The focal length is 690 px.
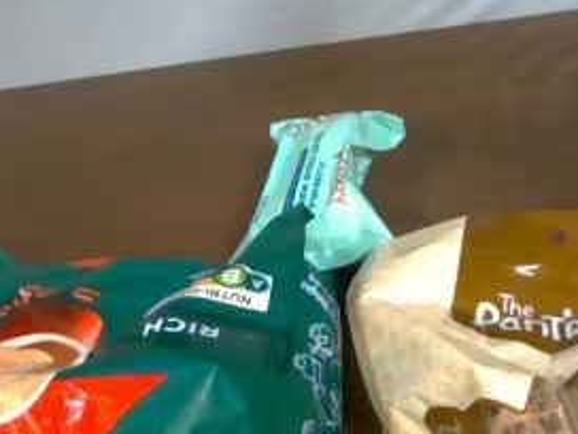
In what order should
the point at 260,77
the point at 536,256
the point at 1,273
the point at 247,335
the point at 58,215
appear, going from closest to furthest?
the point at 247,335, the point at 536,256, the point at 1,273, the point at 58,215, the point at 260,77

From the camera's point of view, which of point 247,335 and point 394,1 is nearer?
point 247,335

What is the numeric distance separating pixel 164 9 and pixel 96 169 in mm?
186

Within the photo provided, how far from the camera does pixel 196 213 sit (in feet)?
1.385

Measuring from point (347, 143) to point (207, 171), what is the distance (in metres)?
0.137

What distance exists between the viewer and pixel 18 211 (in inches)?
18.67

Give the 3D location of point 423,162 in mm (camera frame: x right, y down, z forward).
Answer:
(79, -31, 413)

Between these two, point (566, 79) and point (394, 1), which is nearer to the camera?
point (566, 79)

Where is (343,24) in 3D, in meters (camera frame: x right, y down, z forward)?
(0.045, -0.159, 0.591)

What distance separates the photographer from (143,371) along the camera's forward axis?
198mm

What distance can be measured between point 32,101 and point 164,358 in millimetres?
511

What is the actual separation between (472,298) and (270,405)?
0.093m

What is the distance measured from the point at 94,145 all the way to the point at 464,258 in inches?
13.91

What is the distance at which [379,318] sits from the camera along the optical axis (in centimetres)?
24.6

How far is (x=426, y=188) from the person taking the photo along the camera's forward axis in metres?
0.391

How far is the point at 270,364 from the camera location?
20.6cm

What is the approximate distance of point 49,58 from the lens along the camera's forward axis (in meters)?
0.664

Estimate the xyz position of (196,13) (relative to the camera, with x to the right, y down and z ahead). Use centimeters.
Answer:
(-8.0, -17.4, 61.0)

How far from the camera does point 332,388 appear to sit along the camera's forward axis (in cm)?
23.0

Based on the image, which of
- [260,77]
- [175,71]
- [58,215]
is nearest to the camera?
[58,215]

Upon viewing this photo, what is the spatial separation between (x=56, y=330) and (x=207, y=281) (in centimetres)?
5.6

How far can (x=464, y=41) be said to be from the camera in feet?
1.777

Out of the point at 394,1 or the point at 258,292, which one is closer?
the point at 258,292
